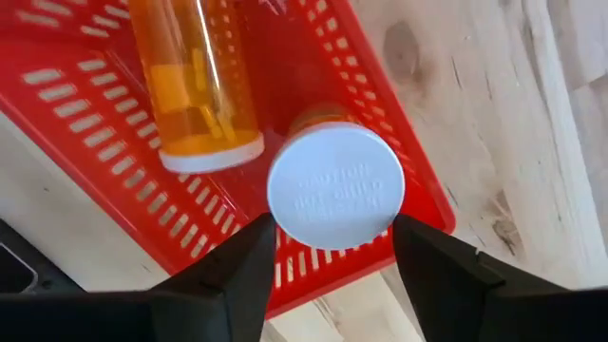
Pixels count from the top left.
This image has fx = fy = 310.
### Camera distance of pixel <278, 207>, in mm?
Roughly 100 millimetres

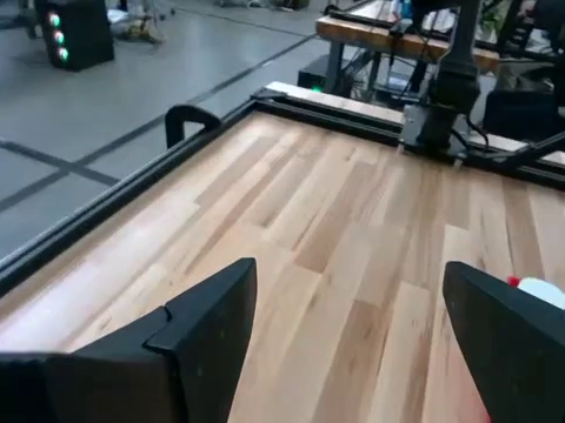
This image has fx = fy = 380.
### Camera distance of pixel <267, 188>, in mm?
Roughly 575 millimetres

